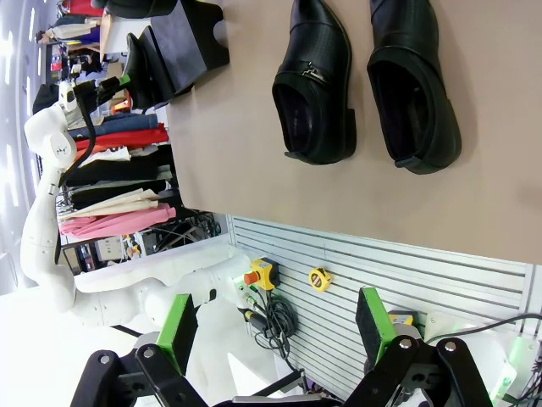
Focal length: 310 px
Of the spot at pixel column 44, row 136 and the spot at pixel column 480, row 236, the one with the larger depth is the spot at pixel column 44, row 136.
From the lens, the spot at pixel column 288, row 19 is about 472 millimeters away.
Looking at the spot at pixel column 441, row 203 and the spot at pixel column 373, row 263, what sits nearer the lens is the spot at pixel column 441, row 203.
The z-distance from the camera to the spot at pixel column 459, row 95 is 292 millimeters.
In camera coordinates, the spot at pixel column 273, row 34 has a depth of 515 millimeters.
